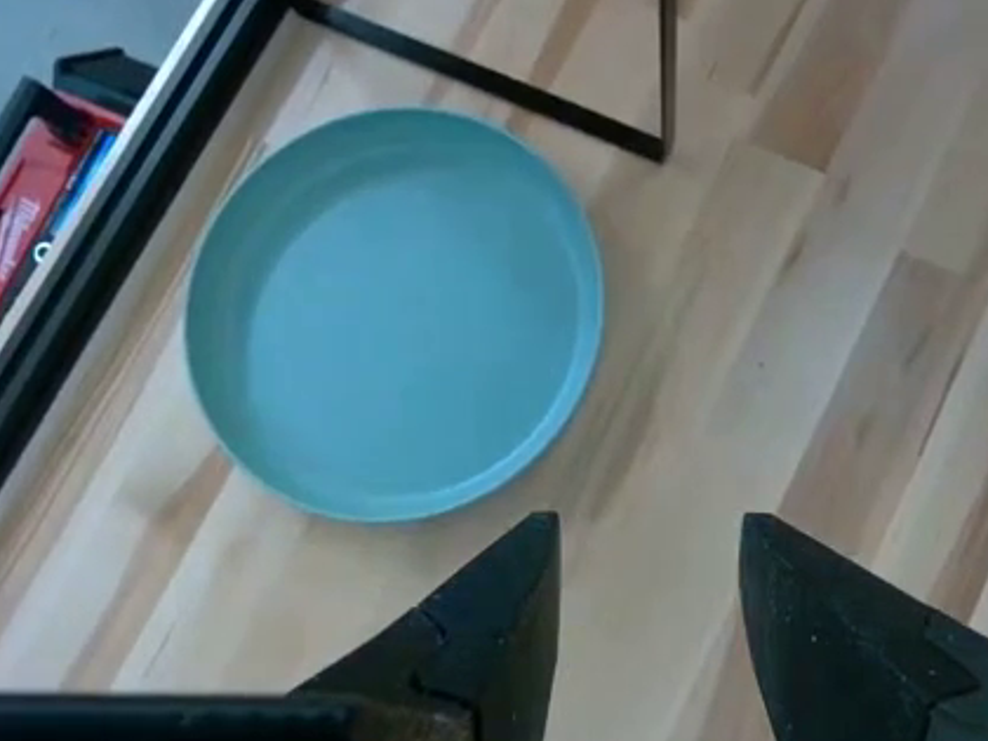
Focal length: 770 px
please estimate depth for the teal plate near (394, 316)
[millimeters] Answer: 347 millimeters
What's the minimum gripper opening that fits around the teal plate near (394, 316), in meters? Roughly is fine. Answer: 0.19 meters
